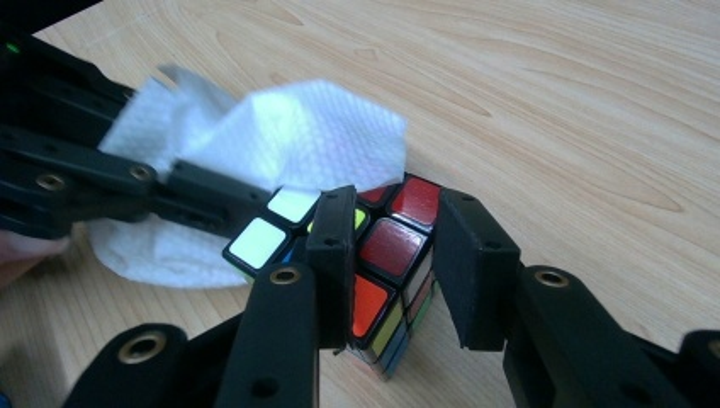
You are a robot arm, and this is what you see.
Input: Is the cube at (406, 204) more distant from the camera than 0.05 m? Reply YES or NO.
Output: YES
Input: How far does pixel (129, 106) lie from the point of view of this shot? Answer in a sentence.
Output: The depth is 0.121 m.
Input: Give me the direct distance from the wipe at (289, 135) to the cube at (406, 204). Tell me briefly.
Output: Approximately 0.050 m.
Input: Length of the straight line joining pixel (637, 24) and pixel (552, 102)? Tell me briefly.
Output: Straight line: 0.094 m.
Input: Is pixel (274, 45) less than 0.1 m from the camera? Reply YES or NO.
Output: NO
